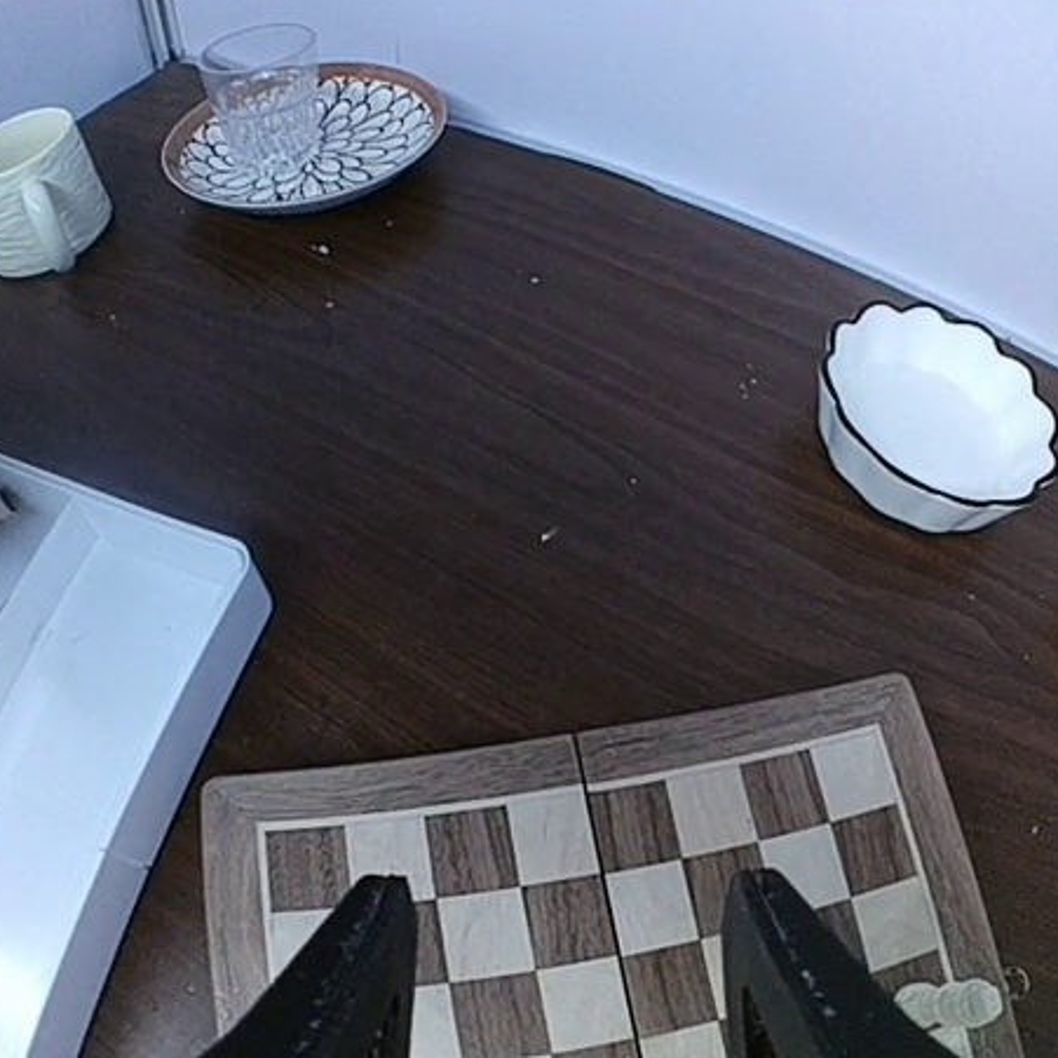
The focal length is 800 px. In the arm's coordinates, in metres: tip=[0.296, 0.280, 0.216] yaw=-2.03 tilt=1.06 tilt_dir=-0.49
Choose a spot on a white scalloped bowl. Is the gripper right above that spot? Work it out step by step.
White scalloped bowl: pixel (934, 423)
Where the gripper would land: (545, 971)
Offset right in the image ~ 0.218 m
Offset up in the image ~ 0.265 m
Image right, in the arm's axes = (cos(yaw), sin(yaw)) = (cos(-2.03), sin(-2.03)) = (-0.443, -0.896)
Image up, in the arm's axes = (-sin(yaw), cos(yaw)) = (0.896, -0.443)
Move = offset right * image right + offset up * image up = 0.218 * (-0.443, -0.896) + 0.265 * (0.896, -0.443) = (0.141, -0.313) m
Target = tip + move = (0.296, 0.280) + (0.141, -0.313) = (0.437, -0.033) m
Distance to move = sqrt(0.141**2 + (-0.313)**2) = 0.343 m
Lined up (within 0.02 m)? 0.343 >= 0.02, so no
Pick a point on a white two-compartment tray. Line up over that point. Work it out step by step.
White two-compartment tray: pixel (64, 672)
Where the gripper would land: (545, 971)
Offset right in the image ~ -0.216 m
Offset up in the image ~ 0.107 m
Image right, in the arm's axes = (cos(yaw), sin(yaw)) = (cos(-2.03), sin(-2.03)) = (-0.443, -0.896)
Image up, in the arm's axes = (-sin(yaw), cos(yaw)) = (0.896, -0.443)
Move = offset right * image right + offset up * image up = -0.216 * (-0.443, -0.896) + 0.107 * (0.896, -0.443) = (0.192, 0.146) m
Target = tip + move = (0.296, 0.280) + (0.192, 0.146) = (0.488, 0.426) m
Distance to move = sqrt(0.192**2 + 0.146**2) = 0.241 m
Lined up to begin with (within 0.02 m)? 0.241 >= 0.02, so no
